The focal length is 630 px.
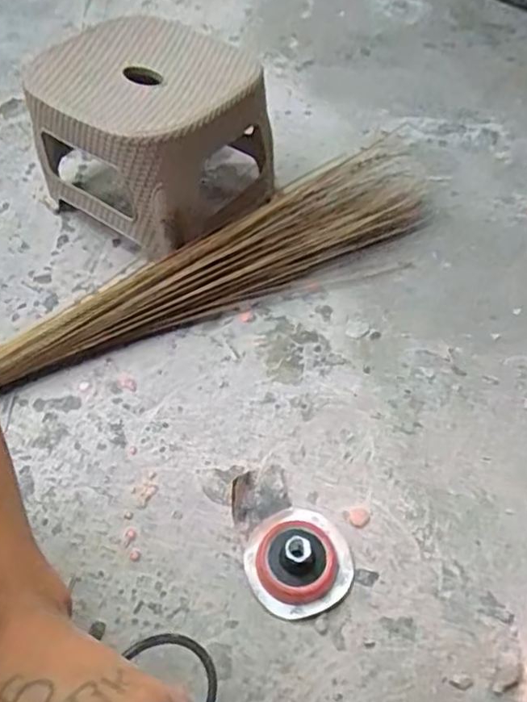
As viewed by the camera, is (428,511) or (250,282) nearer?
(428,511)

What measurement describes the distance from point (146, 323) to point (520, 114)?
2.249 ft

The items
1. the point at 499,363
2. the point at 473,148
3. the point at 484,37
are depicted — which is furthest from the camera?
the point at 484,37

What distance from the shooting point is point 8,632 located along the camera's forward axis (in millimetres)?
254

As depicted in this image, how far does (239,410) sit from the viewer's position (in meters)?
0.652

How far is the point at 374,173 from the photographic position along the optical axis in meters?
0.819

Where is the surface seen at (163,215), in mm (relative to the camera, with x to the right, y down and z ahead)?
(-114, -154, 718)

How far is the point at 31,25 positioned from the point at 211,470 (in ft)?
3.264

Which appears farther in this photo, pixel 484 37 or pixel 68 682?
pixel 484 37

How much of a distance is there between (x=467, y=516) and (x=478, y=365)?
179 millimetres

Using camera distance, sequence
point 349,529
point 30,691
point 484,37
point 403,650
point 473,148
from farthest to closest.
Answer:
point 484,37 → point 473,148 → point 349,529 → point 403,650 → point 30,691

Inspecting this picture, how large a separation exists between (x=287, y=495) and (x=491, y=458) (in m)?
0.206

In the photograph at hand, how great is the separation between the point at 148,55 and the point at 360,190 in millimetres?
304

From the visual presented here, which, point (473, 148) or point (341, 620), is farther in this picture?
point (473, 148)

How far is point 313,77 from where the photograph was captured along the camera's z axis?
104.4 centimetres

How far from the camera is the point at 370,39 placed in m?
1.121

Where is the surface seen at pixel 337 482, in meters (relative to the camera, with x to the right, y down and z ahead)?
(0.071, 0.126, 0.602)

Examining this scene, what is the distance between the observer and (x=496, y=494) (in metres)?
0.593

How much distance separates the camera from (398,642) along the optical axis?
0.514m

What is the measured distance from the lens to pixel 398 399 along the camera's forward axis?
0.661m

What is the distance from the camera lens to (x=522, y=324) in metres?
0.731

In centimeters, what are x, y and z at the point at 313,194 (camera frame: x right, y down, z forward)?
(6.5, -20.2, 81.6)

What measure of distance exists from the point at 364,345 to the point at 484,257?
21.8 centimetres
